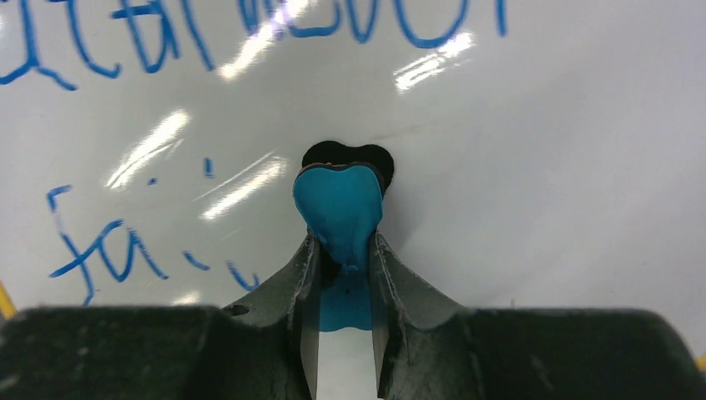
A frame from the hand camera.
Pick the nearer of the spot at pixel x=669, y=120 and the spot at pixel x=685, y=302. the spot at pixel x=669, y=120
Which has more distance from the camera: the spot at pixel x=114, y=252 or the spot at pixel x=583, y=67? the spot at pixel x=114, y=252
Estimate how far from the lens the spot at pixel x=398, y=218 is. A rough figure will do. ~6 inches
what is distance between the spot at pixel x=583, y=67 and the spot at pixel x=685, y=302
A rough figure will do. ~5 inches
